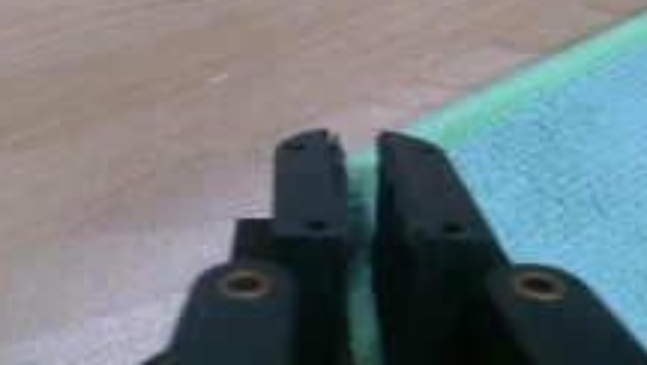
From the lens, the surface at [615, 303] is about 4 in away.
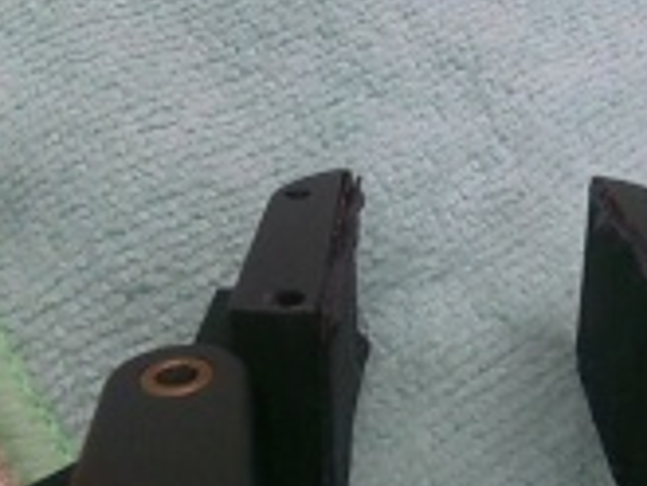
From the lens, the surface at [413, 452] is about 4 in away.
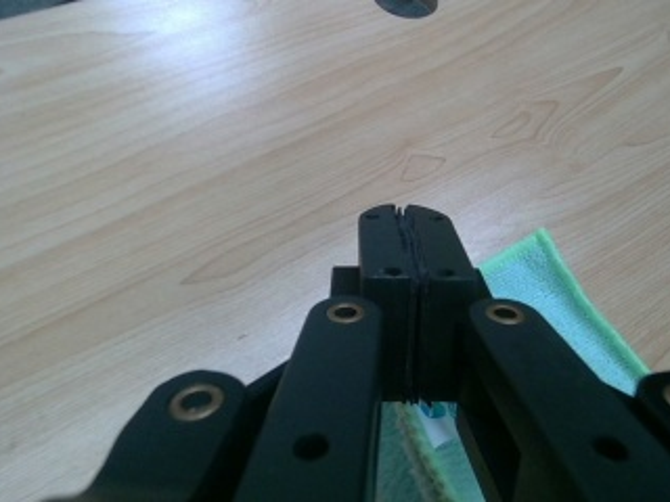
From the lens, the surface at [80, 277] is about 8 in away.
